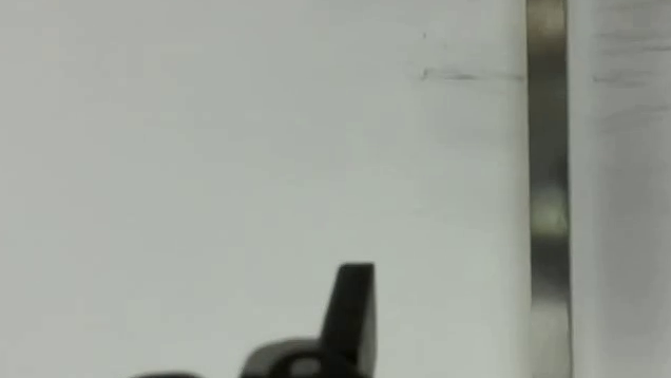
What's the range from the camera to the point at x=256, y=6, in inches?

Roughly 12.0 inches.

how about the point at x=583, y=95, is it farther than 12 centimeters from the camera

Yep.

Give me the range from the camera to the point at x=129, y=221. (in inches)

Roughly 12.9 inches.

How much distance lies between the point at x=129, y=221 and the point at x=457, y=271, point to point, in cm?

Roughly 13.8 centimeters.

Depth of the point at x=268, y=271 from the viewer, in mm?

Roughly 304 millimeters.

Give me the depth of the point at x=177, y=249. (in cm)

Roughly 32.0 centimeters.

